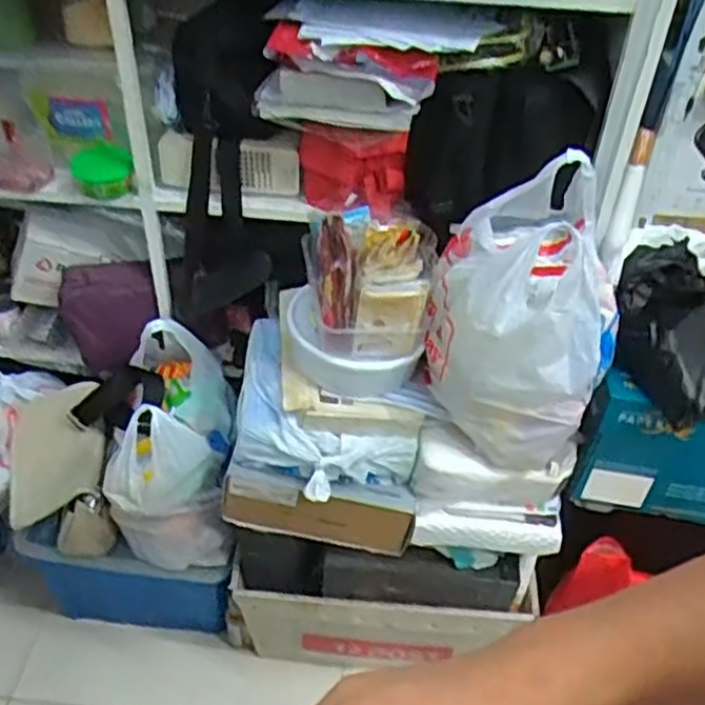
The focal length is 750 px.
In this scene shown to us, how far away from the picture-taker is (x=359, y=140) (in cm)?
101.7

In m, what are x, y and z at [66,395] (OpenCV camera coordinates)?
(-0.506, 0.075, 1.327)

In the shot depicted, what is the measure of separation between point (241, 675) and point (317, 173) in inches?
35.98

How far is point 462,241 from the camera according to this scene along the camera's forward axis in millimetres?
1043

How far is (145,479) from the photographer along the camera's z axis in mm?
1106

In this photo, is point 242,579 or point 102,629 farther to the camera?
point 102,629

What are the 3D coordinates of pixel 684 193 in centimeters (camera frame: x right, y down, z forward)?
(46.0, -22.1, 103.9)

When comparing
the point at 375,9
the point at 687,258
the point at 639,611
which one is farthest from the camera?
the point at 687,258

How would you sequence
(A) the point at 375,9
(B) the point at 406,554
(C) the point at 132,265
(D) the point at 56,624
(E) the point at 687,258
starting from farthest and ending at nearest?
(D) the point at 56,624
(C) the point at 132,265
(B) the point at 406,554
(E) the point at 687,258
(A) the point at 375,9

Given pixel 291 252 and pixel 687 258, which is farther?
pixel 291 252

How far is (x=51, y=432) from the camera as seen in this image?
1.283 metres

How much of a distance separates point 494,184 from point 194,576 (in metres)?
0.825

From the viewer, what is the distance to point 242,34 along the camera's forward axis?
104.5 centimetres

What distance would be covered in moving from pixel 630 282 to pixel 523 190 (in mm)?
208

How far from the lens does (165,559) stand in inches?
49.35

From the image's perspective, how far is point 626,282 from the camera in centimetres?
101.9

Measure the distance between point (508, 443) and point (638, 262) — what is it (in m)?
0.294

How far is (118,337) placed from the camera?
134.7cm

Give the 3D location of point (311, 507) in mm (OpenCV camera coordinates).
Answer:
(-58, 222, 1073)

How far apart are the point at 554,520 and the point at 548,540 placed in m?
0.034

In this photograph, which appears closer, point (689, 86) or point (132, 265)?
point (689, 86)

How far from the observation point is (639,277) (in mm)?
1011

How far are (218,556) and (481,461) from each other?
495mm
